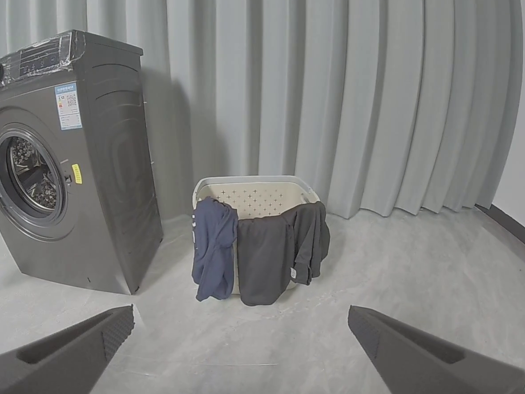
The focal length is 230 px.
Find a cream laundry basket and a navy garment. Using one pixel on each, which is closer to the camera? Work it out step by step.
Cream laundry basket: at (256, 196), depth ≈ 88.6 cm
Navy garment: at (215, 220), depth ≈ 59.9 cm
Comparison: 59.9 < 88.6
Closer: navy garment
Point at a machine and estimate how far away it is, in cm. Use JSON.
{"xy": [52, 115], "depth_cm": 48.0}
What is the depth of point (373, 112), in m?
0.974
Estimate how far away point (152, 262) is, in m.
0.933
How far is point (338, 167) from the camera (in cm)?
113.8
